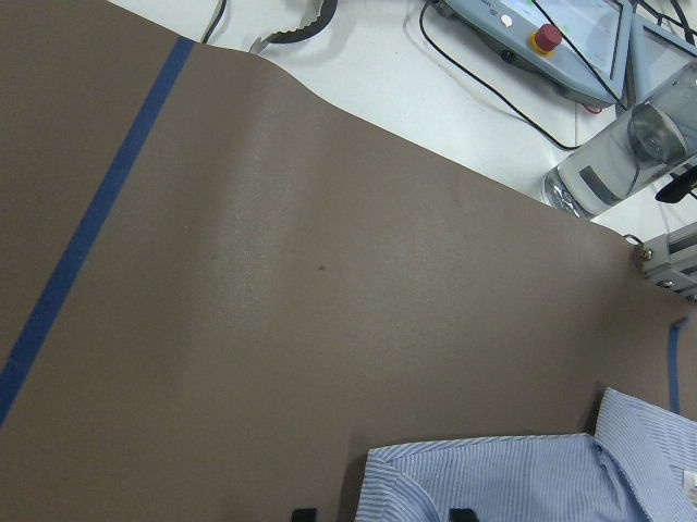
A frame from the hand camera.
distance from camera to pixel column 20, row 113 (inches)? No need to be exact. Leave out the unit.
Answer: 10
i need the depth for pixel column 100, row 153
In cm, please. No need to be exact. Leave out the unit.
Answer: 27
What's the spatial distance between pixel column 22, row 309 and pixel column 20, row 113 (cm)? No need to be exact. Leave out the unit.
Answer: 10
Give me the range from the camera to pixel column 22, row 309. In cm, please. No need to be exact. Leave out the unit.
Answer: 23
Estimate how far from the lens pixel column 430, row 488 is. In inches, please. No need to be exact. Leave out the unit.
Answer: 11
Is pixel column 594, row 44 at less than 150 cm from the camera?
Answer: Yes
